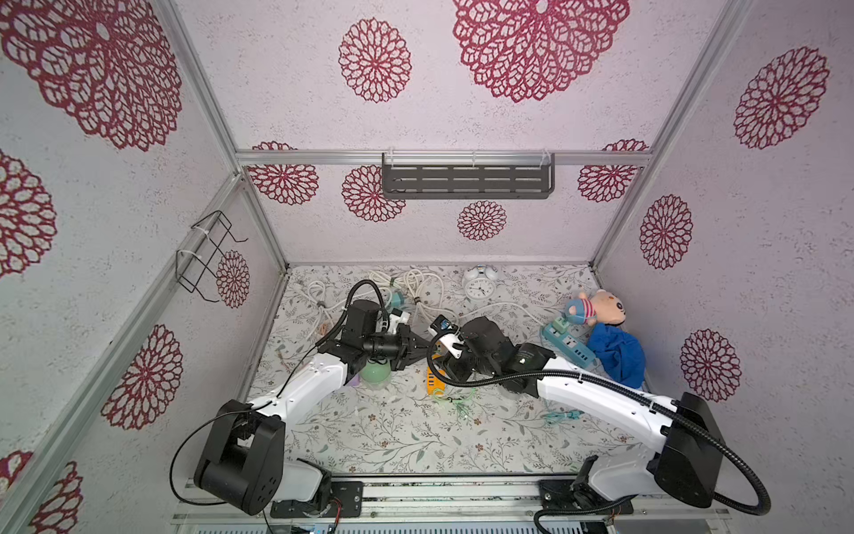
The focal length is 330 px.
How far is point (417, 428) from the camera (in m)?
0.862
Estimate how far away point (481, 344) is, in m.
0.601
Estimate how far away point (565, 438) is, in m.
0.849
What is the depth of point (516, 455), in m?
0.820
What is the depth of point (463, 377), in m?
0.707
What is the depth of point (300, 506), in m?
0.694
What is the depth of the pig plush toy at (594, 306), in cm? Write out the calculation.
Opposite edges: (564, 306), (624, 306)
Physical size ≈ 17.5 cm
Apparent size = 624 − 564 = 60 px
Distance from the camera = focal length × physical size / apparent size = 330 × 17.5 / 60 = 96.2 cm
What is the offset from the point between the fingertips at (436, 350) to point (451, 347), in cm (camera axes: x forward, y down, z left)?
-10.1, -2.4, -2.9
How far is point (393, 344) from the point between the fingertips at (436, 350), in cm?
11.4
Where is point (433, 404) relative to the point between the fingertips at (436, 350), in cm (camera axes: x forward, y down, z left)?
11.9, 16.6, 0.5
